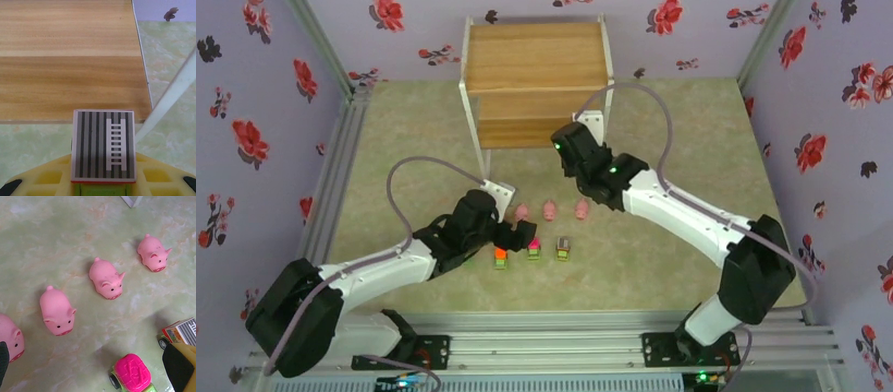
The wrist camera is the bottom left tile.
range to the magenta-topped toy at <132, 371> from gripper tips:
7.7 cm
